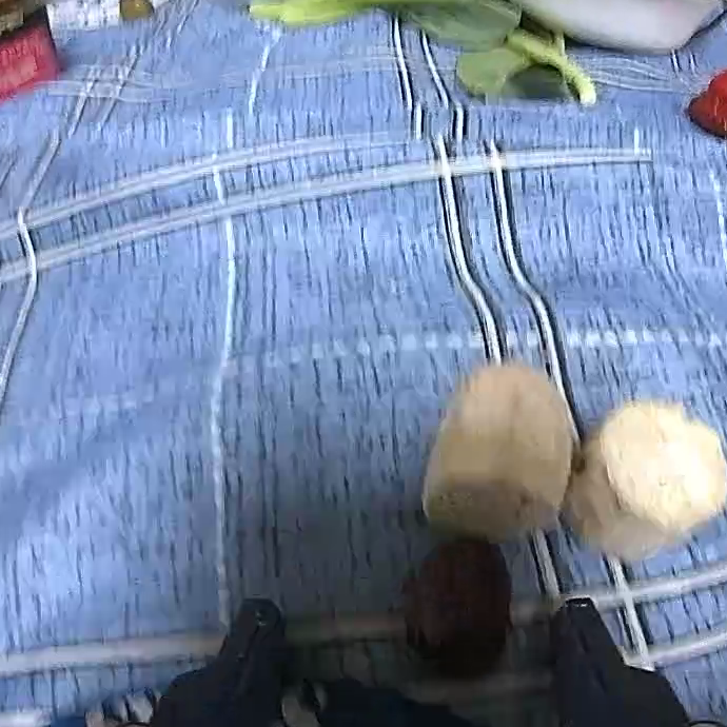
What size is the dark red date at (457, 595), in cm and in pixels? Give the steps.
Physical size ≈ 2.7 cm
Endpoints: (457, 536), (457, 676)
Size in the image = 676 - 536 = 140 px
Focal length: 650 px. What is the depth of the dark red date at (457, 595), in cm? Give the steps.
Distance from the camera = focal length · physical size / size in the image = 650 · 2.7 / 140 = 12.5 cm
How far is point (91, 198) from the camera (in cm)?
19.1
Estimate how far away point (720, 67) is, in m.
0.304
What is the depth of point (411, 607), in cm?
12.1
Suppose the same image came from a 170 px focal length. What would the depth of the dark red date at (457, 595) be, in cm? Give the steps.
Distance from the camera = focal length · physical size / size in the image = 170 · 2.7 / 140 = 3.3 cm
